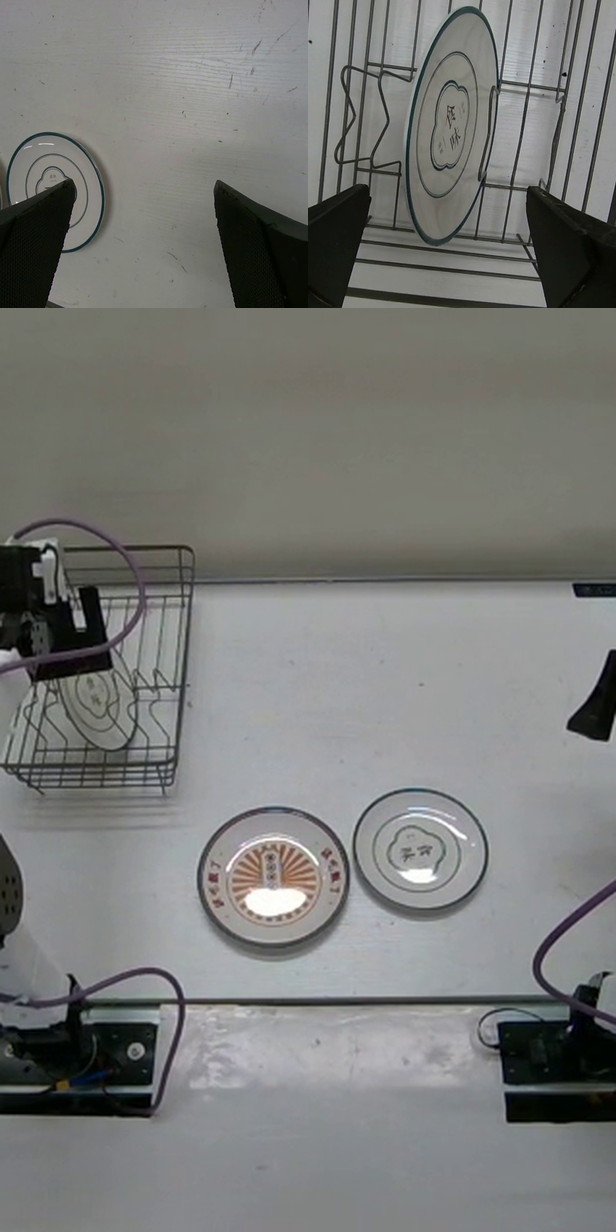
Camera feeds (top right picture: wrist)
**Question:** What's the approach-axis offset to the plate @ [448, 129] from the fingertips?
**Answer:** around 7.9 centimeters

